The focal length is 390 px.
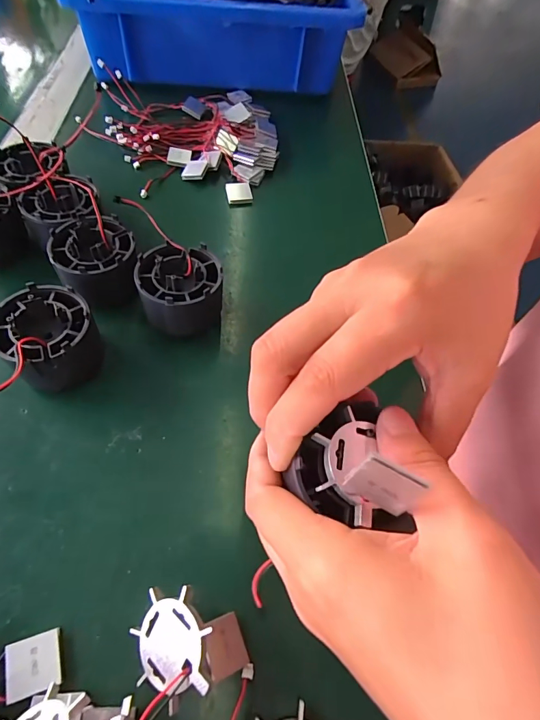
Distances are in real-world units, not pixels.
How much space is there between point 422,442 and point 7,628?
7.49 inches

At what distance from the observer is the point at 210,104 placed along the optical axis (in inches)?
16.07

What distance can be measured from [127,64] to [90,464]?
410mm

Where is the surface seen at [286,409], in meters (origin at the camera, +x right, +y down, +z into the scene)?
(0.006, 0.018, 0.143)

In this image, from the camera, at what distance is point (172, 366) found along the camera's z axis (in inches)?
9.51

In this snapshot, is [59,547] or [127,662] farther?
[59,547]

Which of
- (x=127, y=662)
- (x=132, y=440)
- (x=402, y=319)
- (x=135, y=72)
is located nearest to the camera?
(x=402, y=319)

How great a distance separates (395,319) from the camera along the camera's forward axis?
13.6 cm

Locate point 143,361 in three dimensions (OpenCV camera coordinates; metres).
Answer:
(-0.080, 0.001, 0.242)

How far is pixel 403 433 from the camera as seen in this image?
148mm

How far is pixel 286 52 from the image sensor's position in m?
0.41

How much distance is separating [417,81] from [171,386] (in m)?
2.52

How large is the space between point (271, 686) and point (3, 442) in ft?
0.58

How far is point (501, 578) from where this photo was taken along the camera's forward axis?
10.4 centimetres

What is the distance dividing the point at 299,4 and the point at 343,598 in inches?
18.58

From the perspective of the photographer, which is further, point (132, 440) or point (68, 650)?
point (132, 440)

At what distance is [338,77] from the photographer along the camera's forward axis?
0.43 metres

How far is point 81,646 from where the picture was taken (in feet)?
0.53

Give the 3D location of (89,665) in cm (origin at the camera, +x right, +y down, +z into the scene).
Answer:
(-7.7, 13.0, 15.9)

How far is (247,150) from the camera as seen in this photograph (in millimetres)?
363

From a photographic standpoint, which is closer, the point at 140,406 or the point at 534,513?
the point at 534,513

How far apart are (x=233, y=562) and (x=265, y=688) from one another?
5.0 cm

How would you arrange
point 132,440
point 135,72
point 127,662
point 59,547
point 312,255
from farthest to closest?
1. point 135,72
2. point 312,255
3. point 132,440
4. point 59,547
5. point 127,662
